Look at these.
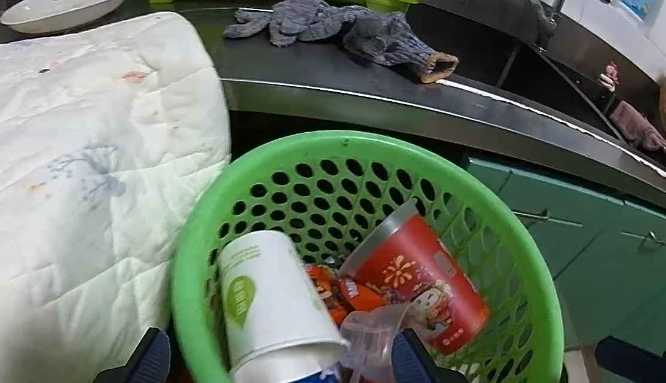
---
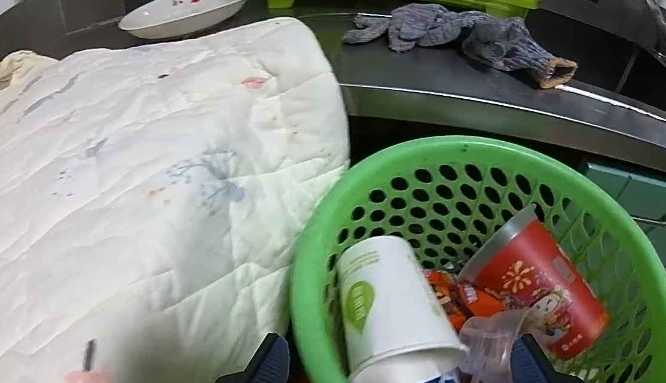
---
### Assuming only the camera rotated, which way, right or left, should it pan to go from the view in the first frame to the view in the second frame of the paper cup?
Left

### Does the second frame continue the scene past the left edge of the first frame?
Yes

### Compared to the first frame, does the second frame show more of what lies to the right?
No

